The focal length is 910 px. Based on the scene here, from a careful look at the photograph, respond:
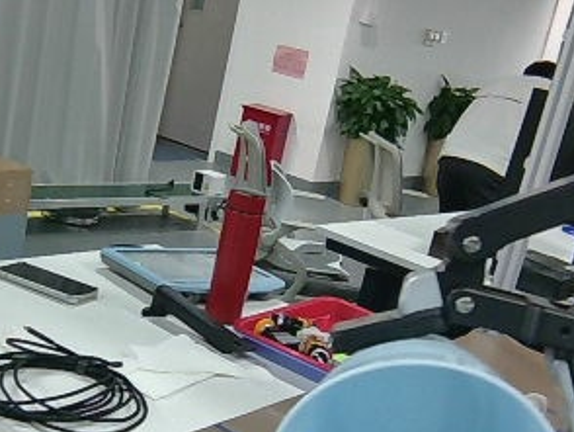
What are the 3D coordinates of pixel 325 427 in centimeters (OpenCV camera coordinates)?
(1.2, 6.5, 27.6)

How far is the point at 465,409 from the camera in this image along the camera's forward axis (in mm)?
272

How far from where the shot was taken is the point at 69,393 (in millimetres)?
1098

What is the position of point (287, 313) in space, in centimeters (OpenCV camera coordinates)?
(0.2, 16.3, 151.1)

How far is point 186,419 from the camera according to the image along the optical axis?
1118 millimetres

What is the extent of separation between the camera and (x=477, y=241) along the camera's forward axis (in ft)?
0.958

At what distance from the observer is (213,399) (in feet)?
3.918

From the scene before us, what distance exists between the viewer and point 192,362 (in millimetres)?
1293

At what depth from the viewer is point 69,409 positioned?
1.049 m

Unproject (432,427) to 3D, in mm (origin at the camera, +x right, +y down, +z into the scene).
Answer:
(45, 65, 278)

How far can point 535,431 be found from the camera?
0.256m

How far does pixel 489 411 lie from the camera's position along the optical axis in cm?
26.8
